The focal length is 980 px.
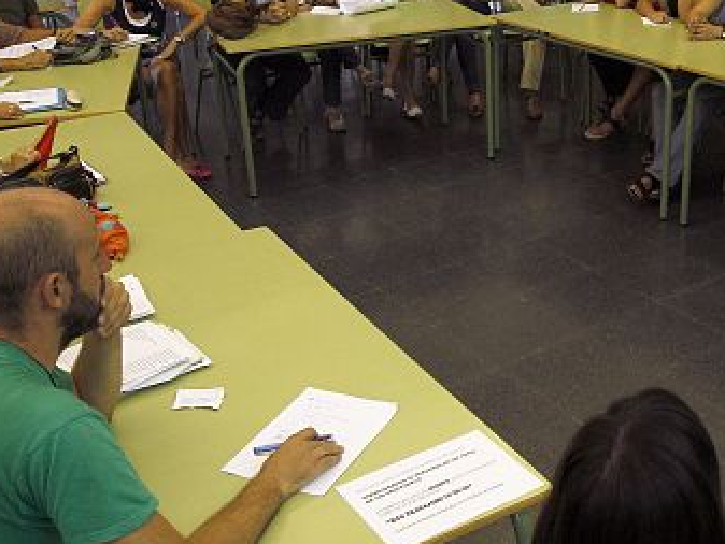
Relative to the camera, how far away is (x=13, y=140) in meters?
4.07

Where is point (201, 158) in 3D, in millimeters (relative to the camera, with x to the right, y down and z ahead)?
(-917, -674, 6068)

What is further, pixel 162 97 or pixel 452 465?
pixel 162 97

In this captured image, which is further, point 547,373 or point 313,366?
point 547,373

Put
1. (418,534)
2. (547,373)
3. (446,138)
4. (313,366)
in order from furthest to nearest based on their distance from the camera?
(446,138) > (547,373) > (313,366) > (418,534)

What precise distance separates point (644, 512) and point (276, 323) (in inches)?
61.7

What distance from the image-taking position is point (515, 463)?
1.86 m

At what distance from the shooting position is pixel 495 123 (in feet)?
18.7

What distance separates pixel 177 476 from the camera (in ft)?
6.38

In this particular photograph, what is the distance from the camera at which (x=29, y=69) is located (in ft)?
16.8

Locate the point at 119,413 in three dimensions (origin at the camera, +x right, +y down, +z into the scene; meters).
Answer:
(-0.49, 0.29, 2.16)

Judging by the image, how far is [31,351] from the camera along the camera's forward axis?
170 cm

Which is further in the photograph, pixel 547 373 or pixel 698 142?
pixel 698 142

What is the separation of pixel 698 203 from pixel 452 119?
81.6 inches

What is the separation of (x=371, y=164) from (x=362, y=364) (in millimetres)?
3661

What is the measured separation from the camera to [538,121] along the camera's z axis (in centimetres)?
641

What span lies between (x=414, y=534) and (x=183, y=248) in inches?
58.8

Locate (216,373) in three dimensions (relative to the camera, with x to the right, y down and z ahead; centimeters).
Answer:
(-31, 22, 228)

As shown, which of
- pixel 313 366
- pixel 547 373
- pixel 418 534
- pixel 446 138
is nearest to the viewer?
pixel 418 534

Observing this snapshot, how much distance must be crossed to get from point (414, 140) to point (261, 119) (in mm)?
964

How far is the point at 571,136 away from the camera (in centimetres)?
608

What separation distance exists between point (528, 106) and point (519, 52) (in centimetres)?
110

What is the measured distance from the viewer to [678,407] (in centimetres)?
109
